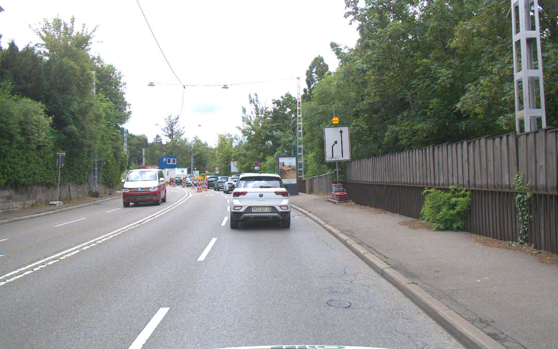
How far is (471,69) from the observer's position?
17164 mm

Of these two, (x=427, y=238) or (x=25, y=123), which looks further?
(x=25, y=123)

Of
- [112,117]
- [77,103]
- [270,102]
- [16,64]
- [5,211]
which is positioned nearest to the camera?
[5,211]

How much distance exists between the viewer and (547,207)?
7.66 meters

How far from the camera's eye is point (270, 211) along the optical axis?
12.7m

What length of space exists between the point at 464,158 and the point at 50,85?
23638mm

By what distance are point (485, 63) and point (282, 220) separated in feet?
22.8

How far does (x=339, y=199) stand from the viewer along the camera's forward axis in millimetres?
21865

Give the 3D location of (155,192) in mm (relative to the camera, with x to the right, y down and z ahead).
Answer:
(-6940, 1064, 25408)

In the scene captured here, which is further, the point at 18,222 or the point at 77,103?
the point at 77,103

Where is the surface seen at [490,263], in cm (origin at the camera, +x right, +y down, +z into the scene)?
(303, 128, 687)

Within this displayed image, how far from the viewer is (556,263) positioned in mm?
6565

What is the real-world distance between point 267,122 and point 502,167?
60.1 metres

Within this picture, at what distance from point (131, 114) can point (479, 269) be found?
43.4 meters

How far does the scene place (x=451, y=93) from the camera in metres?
16.7

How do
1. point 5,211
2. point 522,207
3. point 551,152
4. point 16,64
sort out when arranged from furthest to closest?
point 16,64 → point 5,211 → point 522,207 → point 551,152

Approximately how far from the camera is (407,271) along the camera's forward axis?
6.84 meters

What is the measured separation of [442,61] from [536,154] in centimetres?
884

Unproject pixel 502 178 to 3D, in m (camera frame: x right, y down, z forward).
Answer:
(4.26, 0.13, 9.14)

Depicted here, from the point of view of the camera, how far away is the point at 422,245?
880 cm

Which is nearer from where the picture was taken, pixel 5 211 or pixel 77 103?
pixel 5 211

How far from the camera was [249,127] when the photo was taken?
64.7m

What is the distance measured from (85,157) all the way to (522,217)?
30394mm
